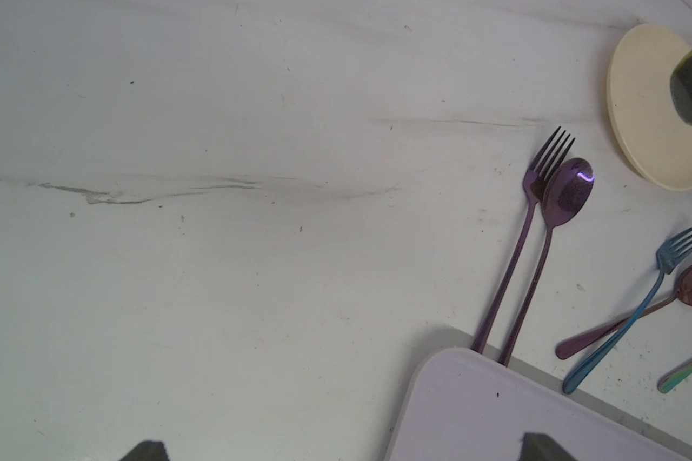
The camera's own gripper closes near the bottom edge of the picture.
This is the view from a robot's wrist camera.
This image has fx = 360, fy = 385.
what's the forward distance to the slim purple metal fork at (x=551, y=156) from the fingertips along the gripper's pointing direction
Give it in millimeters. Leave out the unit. 246
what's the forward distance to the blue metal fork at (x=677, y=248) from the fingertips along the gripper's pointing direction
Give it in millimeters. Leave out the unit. 247
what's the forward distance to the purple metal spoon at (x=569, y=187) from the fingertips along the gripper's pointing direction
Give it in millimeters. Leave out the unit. 219
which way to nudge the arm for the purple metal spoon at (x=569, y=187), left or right right
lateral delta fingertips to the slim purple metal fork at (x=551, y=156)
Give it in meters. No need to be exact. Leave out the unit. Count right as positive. 0.20
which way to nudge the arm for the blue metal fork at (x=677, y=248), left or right right
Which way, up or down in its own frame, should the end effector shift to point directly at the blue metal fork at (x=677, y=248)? down
